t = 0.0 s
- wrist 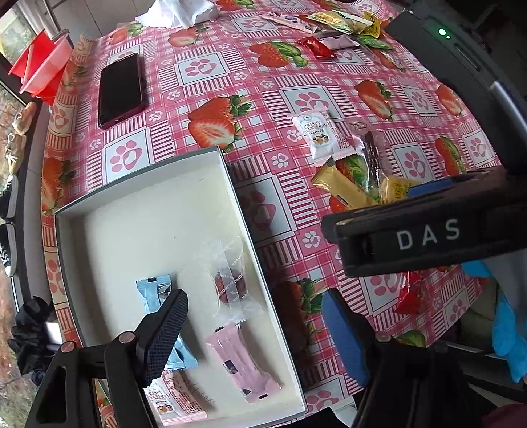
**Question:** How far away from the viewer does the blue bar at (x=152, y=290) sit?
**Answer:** The camera is 7.6 inches from the blue bar at (x=152, y=290).

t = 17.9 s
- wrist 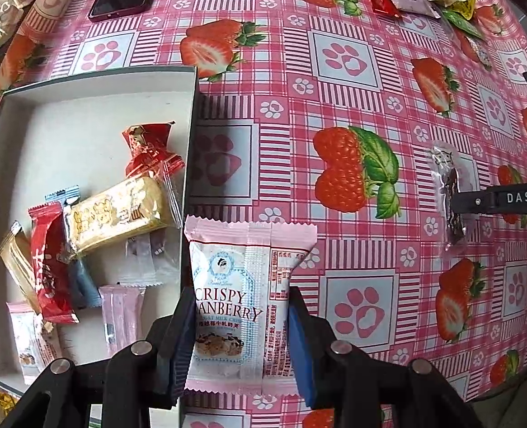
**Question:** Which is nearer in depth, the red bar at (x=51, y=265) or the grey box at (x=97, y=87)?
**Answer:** It's the red bar.

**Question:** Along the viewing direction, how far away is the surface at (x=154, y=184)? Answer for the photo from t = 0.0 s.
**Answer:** Estimated at 9.1 inches.

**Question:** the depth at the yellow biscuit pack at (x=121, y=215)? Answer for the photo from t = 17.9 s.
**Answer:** The camera is 7.2 inches from the yellow biscuit pack at (x=121, y=215).

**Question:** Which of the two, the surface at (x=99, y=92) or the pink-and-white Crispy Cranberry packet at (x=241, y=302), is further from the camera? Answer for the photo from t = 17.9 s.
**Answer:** It's the surface at (x=99, y=92).

